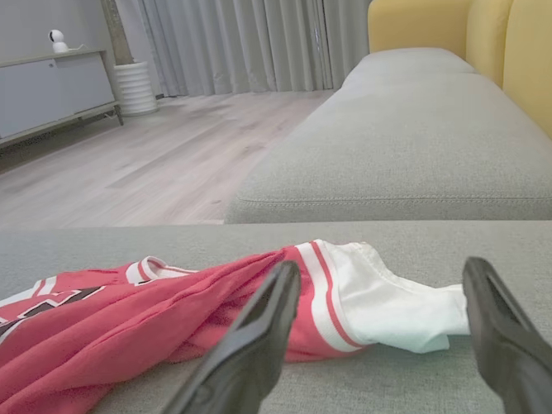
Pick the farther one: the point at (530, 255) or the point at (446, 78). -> the point at (446, 78)
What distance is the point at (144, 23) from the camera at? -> 394.2 cm
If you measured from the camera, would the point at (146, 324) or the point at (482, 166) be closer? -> the point at (146, 324)
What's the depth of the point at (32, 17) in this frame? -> 286.4 cm
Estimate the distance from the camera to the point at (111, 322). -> 24.9 cm
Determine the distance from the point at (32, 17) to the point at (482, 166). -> 306.6 cm
